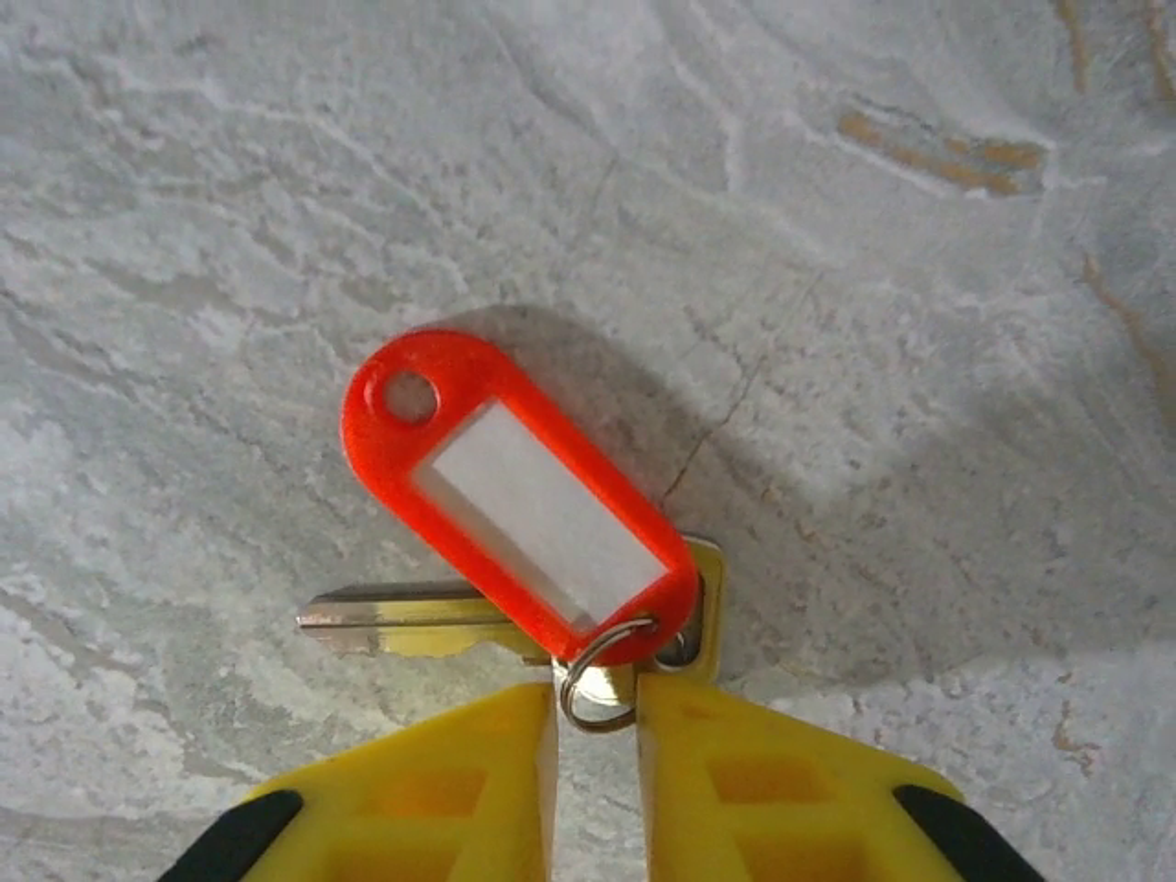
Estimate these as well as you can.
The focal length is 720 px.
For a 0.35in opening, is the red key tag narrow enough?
No.
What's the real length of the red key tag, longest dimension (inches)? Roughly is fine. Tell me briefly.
I'd say 2in.
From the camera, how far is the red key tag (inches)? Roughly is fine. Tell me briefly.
I'd say 3in.
